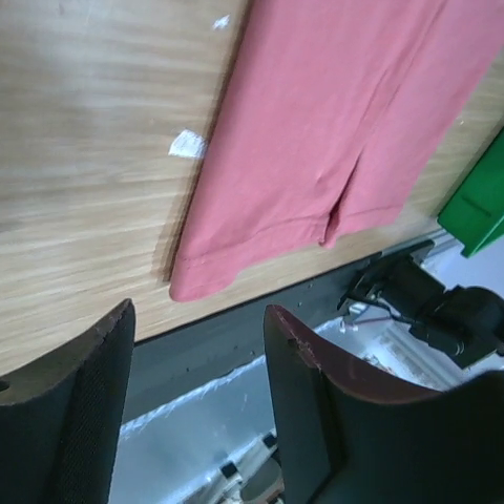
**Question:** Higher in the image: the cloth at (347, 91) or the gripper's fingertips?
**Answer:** the cloth at (347, 91)

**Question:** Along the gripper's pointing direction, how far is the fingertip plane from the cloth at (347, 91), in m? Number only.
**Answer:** 0.136

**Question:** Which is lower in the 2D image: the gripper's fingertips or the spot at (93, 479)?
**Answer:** the spot at (93, 479)

